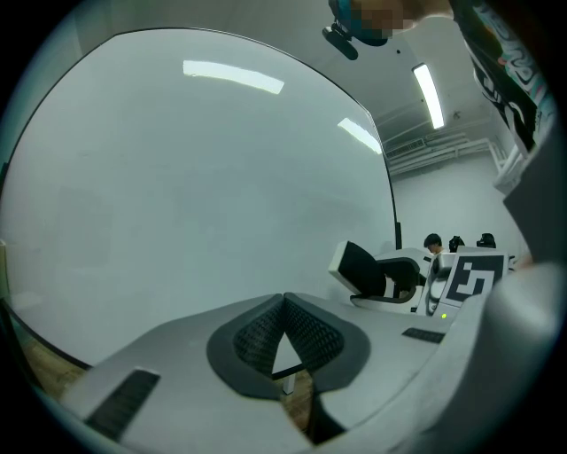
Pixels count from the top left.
Input: Depth to the surface at (217, 145), please. I need it in m. Tell me briefly.
Output: Roughly 0.156 m.
Input: Depth to the surface at (322, 280), please. I need it in m. Tell me briefly.
Output: 0.213 m or so.
Input: How far away from the viewer does the surface at (337, 235) sit in m? Tell me briefly.
Output: The camera is 0.242 m from the surface at (337, 235).
Input: Where along the depth axis is the surface at (183, 168), counting from the camera in m? Tell me briefly.
Output: It's about 0.134 m away.
